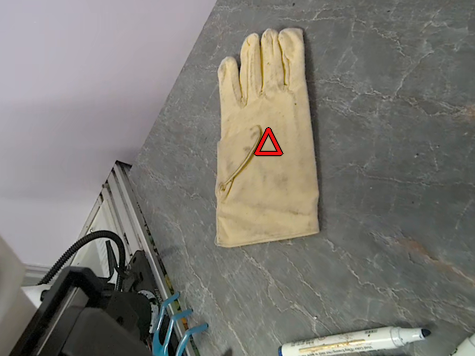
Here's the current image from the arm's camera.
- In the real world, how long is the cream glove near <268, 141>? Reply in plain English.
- Best guess, 23.6 centimetres.
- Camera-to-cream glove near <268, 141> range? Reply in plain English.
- Around 39.3 centimetres.
